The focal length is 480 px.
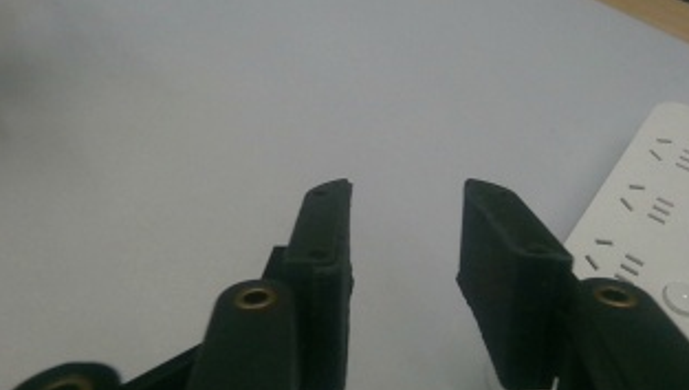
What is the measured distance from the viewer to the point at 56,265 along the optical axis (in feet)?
0.816

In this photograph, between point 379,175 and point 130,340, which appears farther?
point 379,175

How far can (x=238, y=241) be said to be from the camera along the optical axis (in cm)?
25.6

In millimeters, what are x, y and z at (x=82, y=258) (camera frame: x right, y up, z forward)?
(-136, -33, 251)

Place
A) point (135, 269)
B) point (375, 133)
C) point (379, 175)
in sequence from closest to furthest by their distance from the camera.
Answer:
point (135, 269) → point (379, 175) → point (375, 133)

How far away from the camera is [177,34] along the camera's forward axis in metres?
0.381

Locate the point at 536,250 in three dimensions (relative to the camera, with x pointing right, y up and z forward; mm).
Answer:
(30, -9, 75)

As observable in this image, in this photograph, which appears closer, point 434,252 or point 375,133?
point 434,252

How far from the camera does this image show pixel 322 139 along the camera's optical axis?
304 millimetres

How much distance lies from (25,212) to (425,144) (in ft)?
0.771

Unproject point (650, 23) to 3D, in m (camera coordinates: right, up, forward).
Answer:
(0.253, 0.142, 0.385)

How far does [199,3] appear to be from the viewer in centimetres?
41.1

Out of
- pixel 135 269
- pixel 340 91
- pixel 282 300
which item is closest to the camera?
pixel 282 300

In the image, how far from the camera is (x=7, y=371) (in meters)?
0.214

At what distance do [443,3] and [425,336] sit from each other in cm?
29.5

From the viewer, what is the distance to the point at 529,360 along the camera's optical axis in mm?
77

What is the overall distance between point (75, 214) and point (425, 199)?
0.643 feet

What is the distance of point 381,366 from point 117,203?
0.173 meters

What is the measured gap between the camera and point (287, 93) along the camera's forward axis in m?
0.332

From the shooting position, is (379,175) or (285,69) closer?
(379,175)

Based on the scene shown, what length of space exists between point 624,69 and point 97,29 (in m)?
0.405

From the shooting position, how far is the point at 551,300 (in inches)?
2.92

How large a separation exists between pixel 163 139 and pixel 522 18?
0.291 metres
